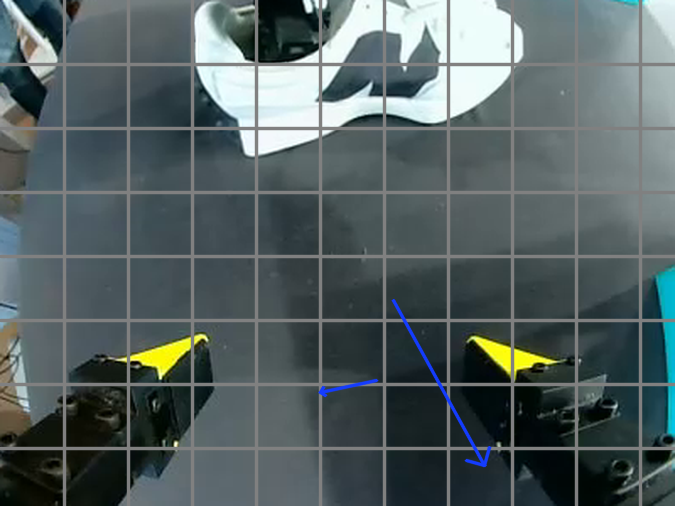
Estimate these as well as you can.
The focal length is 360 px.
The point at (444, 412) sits 9.5 inches from the camera.
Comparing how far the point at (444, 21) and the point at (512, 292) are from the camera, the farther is the point at (512, 292).
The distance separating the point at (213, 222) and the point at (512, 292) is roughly 9.6 inches.
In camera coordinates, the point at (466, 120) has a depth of 11.2 inches.
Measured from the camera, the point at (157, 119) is 11.5 inches away.
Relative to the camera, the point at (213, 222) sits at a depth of 10.7 inches.
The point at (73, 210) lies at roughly 10.9 inches from the camera.
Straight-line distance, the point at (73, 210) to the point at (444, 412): 14.8 inches.
